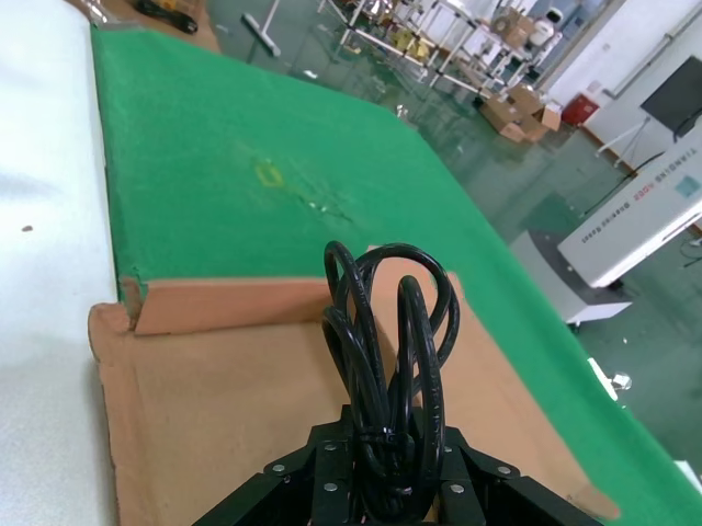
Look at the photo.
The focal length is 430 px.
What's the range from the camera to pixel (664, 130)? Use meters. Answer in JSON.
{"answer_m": 5.65}
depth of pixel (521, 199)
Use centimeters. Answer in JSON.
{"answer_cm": 346}
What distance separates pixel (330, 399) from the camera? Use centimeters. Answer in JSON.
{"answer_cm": 35}
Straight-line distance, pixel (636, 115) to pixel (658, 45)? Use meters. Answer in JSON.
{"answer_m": 0.91}
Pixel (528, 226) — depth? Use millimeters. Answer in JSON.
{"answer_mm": 3146}
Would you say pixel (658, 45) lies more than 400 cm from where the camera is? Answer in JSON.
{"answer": true}
